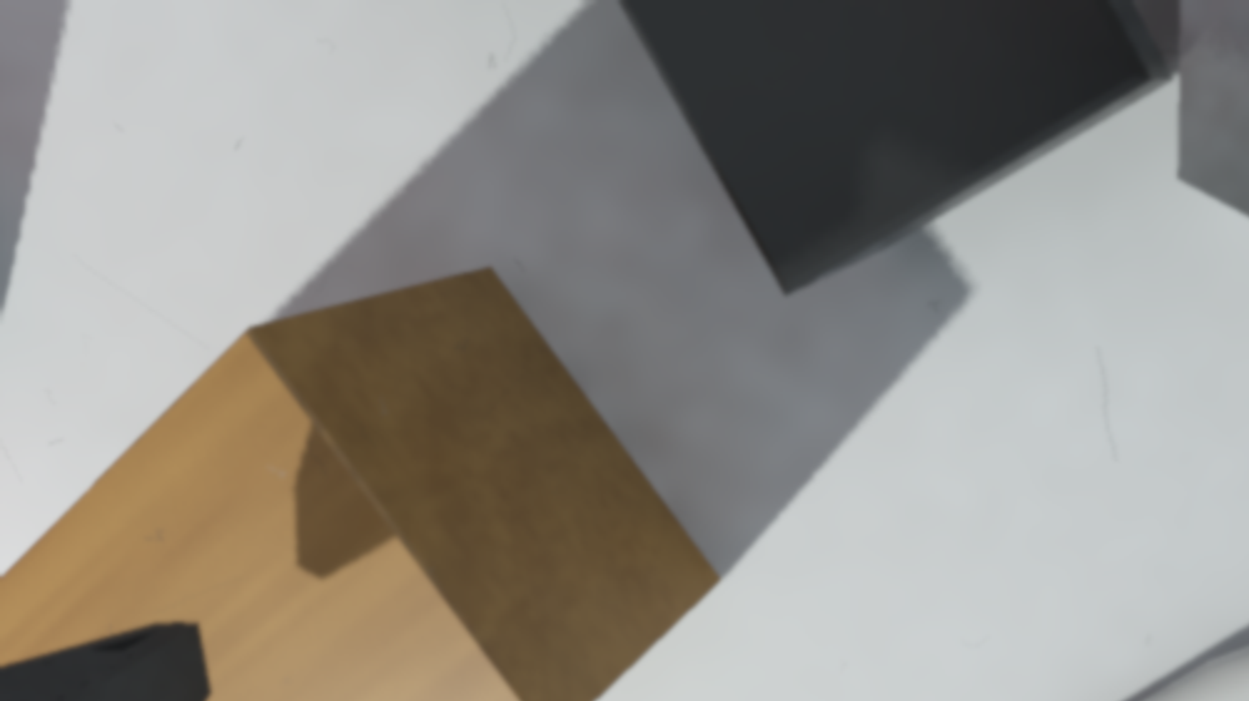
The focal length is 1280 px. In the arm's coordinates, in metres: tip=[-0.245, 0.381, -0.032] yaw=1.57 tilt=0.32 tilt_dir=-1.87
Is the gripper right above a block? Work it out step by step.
Block: at (362, 580)
Spot straight below the gripper: (908, 541)
Error right in the picture ~ -0.042 m
Error up in the picture ~ 0.006 m (as if seen from straight overhead; perspective puts the point's pixel below the landing spot)
Picture right, in the arm's axes = (cos(yaw), sin(yaw)) = (cos(1.57), sin(1.57)) = (0.001, 1.000)
Picture up, in the arm's axes = (-sin(yaw), cos(yaw)) = (-1.000, 0.001)
Move = error right * picture right + error up * picture up = -0.042 * (0.001, 1.000) + 0.006 * (-1.000, 0.001) = (-0.006, -0.042) m
Target = tip + move = (-0.245, 0.381) + (-0.006, -0.042) = (-0.251, 0.339) m
Distance to move = sqrt((-0.006)**2 + (-0.042)**2) = 0.042 m
Lined up (within 0.02 m)? 0.042 >= 0.02, so no
